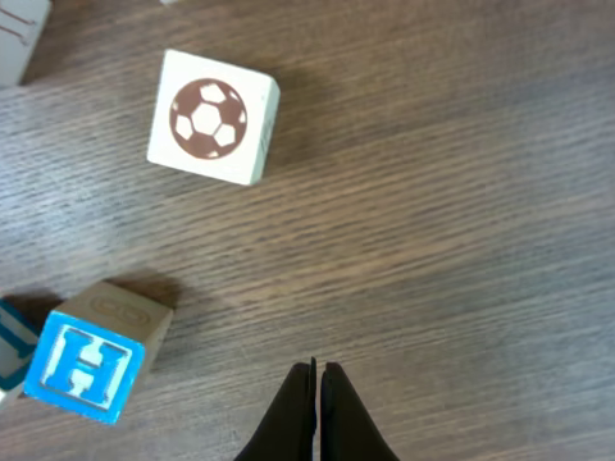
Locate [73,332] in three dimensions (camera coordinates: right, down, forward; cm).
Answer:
(-6.9, 3.0, 12.4)

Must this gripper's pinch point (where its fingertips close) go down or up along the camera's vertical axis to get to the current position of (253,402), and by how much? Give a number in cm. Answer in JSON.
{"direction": "down", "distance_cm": 3.2}

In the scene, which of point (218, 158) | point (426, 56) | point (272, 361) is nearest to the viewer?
point (218, 158)

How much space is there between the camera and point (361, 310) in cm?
15.4

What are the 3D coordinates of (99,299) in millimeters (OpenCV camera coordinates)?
(-70, 23, 140)

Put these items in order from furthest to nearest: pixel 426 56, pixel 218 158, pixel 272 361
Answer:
pixel 272 361
pixel 426 56
pixel 218 158

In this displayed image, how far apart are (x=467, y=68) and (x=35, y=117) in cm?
14.5

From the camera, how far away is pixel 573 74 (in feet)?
0.452

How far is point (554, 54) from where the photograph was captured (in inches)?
5.38

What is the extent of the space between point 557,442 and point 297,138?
0.525 feet

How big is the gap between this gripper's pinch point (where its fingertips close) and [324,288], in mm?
59

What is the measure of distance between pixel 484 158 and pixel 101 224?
0.136m

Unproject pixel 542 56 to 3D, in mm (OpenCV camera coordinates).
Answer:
(79, -58, 137)

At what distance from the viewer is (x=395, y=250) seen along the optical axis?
0.490ft

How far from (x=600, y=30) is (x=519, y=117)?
0.038 meters

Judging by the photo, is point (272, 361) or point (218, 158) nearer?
point (218, 158)

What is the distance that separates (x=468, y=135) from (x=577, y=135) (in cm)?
3.9

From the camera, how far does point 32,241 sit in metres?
0.148

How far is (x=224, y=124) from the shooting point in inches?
4.41

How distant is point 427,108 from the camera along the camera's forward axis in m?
0.140

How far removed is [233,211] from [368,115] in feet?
0.187

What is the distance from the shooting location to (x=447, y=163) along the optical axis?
5.65 inches

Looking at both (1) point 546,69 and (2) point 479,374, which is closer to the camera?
(1) point 546,69

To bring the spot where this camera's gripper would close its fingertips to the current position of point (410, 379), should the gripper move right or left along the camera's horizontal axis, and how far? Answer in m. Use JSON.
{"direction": "right", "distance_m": 0.038}

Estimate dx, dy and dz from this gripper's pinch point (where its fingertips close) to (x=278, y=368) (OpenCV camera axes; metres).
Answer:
(-0.013, 0.018, 0.063)

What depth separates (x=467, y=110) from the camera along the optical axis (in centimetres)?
14.0

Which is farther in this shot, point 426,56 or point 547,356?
point 547,356
